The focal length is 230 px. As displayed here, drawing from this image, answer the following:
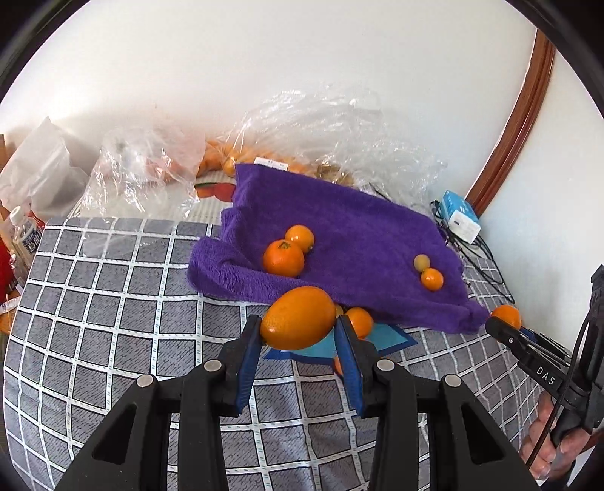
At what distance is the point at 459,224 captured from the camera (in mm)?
449

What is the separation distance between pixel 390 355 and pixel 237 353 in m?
0.199

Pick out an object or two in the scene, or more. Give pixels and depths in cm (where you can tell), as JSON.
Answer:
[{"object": "greenish fruit", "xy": [421, 261], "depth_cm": 31.1}, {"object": "bottle", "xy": [22, 234]}, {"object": "purple towel", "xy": [358, 227], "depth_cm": 34.6}]

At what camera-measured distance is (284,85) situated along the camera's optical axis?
336 mm

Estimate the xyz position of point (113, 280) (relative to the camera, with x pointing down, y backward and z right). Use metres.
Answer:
(0.019, -0.187, -0.193)

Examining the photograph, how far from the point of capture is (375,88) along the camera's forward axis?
13.73 inches

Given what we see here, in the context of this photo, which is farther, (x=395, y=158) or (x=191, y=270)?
(x=395, y=158)

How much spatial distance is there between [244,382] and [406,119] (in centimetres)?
54.9

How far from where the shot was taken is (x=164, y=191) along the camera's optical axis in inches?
9.94

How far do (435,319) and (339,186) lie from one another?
244 millimetres

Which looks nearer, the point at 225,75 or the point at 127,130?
the point at 127,130

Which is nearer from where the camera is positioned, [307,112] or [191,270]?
[191,270]

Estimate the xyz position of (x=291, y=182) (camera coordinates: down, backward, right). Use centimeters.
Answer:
(-12.0, -33.8, -0.9)

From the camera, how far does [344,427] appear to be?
0.525 ft

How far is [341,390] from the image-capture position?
18.6 cm

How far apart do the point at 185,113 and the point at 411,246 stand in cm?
48.0

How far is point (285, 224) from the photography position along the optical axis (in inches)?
12.01

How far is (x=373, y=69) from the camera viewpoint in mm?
317
